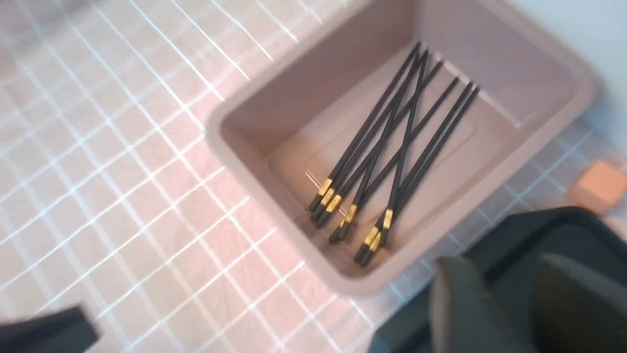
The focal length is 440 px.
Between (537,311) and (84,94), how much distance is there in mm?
538

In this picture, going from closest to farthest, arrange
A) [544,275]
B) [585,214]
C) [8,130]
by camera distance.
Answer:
1. [544,275]
2. [585,214]
3. [8,130]

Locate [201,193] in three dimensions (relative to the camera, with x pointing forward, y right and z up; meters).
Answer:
(0.461, -0.117, -0.014)

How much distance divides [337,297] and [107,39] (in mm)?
413

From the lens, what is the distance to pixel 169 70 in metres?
0.518

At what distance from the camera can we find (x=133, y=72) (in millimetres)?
524

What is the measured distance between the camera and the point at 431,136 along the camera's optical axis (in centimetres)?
44.9

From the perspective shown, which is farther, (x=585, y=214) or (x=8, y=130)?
(x=8, y=130)

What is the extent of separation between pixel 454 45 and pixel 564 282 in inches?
15.32

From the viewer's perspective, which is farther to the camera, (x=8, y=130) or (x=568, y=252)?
(x=8, y=130)

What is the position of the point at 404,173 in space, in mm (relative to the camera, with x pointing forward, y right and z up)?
(439, 90, 7)

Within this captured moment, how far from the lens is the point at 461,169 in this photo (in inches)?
17.07

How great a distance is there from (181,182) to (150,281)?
0.340ft

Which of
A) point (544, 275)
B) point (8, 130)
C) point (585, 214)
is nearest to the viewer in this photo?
point (544, 275)

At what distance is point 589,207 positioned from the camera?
402 millimetres

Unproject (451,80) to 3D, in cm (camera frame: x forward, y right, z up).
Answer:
(46.7, 14.5, 10.5)

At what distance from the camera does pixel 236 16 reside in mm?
531

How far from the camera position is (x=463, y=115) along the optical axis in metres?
0.452

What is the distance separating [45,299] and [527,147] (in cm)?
46.4

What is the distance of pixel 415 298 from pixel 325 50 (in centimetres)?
23.7

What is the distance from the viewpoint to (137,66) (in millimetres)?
525

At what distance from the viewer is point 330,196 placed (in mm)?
439

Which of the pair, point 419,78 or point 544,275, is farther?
point 419,78
